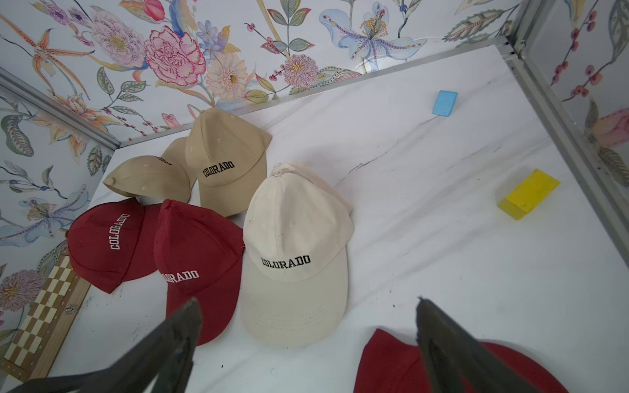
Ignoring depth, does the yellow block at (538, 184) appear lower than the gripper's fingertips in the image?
No

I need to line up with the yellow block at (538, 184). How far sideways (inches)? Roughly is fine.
12 inches right

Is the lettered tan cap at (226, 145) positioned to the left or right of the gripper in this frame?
Left

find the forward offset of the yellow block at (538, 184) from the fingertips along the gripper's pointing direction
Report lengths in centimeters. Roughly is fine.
~20 centimeters

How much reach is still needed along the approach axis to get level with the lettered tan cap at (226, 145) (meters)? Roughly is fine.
~0.39 meters

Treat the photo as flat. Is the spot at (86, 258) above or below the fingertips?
Above

